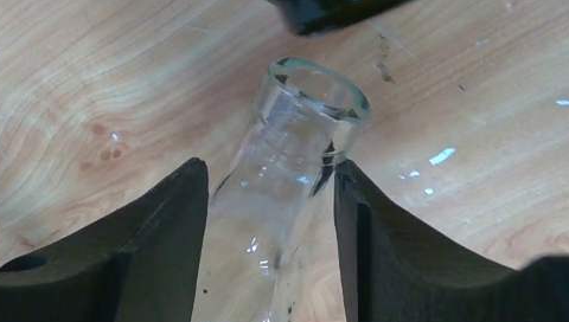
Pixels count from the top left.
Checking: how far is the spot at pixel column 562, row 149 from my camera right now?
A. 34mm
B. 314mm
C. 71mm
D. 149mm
D
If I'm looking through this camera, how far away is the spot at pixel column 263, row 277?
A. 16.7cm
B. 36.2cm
A
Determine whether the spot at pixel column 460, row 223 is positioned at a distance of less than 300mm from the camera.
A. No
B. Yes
B
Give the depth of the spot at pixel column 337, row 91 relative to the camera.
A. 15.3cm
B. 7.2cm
A
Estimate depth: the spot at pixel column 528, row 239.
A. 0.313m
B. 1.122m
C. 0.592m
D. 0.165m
D
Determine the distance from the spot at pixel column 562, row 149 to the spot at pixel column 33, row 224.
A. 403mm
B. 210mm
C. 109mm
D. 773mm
B
